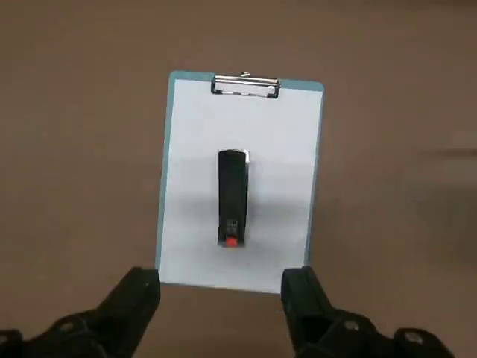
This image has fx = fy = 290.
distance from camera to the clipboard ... 408 mm
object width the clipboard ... 221 mm
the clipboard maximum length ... 311 mm
